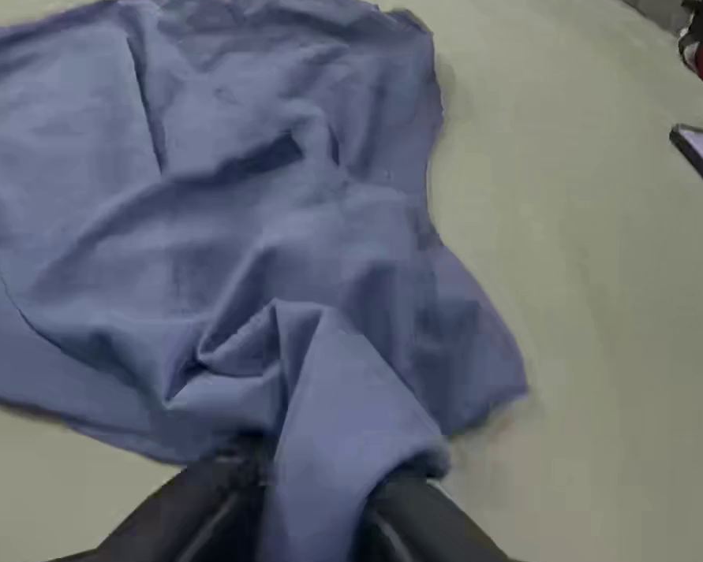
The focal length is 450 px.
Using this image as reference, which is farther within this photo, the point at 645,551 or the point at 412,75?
the point at 412,75

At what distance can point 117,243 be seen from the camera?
0.525 feet

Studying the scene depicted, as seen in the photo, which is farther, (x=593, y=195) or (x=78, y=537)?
(x=593, y=195)

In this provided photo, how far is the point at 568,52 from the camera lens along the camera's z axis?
0.404 meters

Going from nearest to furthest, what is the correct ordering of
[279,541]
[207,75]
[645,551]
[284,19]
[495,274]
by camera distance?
[279,541] → [645,551] → [495,274] → [207,75] → [284,19]

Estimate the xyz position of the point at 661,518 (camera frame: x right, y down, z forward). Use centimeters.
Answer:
(11.2, 8.7, 12.4)

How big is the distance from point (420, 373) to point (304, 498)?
2.75 inches

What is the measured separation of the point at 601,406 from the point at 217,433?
138mm

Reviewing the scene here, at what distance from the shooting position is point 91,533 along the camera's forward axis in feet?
0.346

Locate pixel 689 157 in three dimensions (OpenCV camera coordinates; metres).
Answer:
(0.276, -0.090, 0.288)

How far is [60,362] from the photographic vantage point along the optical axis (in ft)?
0.423

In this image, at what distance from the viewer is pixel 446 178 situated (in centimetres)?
23.4

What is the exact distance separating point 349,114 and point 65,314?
17.9 centimetres

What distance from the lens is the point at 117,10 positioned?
31.5 cm

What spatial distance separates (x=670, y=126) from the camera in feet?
1.061

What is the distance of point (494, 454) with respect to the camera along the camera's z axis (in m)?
0.141

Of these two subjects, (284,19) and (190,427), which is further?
(284,19)

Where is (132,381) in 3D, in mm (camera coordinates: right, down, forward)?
(-68, 33, 129)

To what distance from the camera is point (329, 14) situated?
0.309m

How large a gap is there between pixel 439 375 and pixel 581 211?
14.4cm

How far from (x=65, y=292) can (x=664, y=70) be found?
2.055 ft

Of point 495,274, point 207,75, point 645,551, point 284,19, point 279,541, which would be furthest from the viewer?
point 284,19

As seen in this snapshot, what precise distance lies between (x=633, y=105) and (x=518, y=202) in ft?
0.765
